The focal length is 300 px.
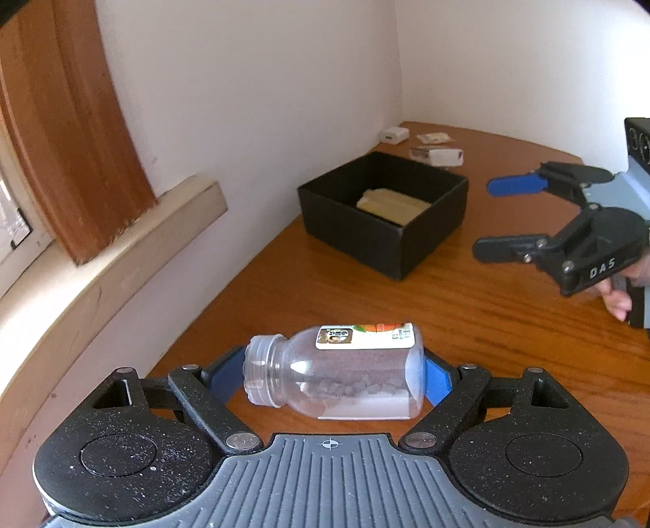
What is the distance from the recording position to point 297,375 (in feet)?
0.38

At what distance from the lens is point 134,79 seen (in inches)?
5.53

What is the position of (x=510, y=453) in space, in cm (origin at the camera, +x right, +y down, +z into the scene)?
(3.8, 3.6, 4.7)

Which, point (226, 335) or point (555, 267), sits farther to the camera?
point (226, 335)

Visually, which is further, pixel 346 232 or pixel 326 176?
pixel 326 176

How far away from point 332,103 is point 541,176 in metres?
0.29

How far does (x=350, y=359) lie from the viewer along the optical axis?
4.47 inches

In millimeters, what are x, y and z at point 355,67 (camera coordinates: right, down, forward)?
(46, -339, 407)

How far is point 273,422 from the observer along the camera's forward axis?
0.19 m

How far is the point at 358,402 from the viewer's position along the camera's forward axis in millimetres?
111

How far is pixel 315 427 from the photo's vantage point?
0.608ft

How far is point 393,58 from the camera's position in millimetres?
503

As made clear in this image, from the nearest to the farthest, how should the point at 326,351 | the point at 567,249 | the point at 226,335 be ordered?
the point at 326,351
the point at 567,249
the point at 226,335

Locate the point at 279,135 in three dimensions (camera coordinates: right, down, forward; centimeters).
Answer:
(-5.1, -15.3, 30.1)

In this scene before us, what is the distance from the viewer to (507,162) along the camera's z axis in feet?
1.42

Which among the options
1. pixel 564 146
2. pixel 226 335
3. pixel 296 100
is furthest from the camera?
pixel 564 146

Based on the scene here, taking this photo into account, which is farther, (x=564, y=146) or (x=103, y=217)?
(x=564, y=146)

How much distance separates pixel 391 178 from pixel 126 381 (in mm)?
343

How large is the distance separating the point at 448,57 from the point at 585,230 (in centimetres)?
55.2

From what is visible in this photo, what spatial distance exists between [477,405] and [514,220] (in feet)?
1.04

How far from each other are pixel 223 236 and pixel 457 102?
574 mm

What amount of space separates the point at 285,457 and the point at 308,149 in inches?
14.30

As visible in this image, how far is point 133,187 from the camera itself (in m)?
0.16
